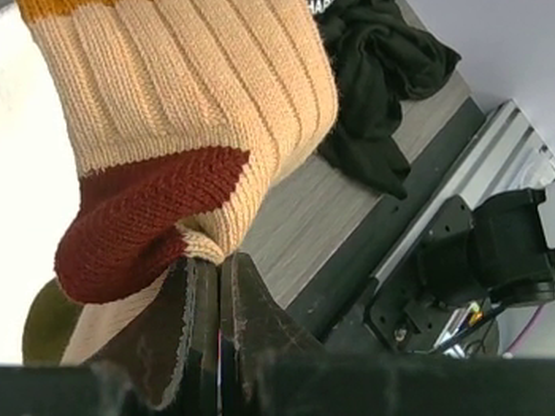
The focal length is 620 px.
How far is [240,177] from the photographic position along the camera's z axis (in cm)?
13.1

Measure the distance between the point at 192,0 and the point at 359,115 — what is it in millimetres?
423

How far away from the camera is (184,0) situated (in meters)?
0.141

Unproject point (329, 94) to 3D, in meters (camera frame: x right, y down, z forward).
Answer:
(0.012, -0.027, 0.151)

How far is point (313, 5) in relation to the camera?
52.9 centimetres

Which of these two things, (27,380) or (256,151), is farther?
(256,151)

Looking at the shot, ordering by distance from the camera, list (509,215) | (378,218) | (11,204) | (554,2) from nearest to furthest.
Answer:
(11,204) < (509,215) < (378,218) < (554,2)

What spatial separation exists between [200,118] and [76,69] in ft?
0.097

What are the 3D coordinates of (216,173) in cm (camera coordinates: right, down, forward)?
(-1.3, -0.7, 12.9)

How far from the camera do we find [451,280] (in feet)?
1.838

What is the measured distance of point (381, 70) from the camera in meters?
0.567

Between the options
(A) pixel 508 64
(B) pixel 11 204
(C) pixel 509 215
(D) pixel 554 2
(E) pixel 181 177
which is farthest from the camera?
(A) pixel 508 64

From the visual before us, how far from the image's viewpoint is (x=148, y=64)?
0.133 metres

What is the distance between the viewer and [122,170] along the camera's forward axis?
134mm

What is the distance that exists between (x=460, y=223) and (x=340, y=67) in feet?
0.690

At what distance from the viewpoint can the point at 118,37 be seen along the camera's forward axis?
134 mm

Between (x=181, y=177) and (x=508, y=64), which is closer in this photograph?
(x=181, y=177)

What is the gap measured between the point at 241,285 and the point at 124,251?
0.100 ft

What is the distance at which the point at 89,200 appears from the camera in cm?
13.5

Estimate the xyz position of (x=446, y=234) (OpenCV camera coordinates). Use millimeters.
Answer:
(163, 25, 620)

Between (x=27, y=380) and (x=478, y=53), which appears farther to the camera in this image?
(x=478, y=53)

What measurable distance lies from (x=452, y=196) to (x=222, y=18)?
55.0 cm

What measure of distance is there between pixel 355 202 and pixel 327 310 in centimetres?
11.0
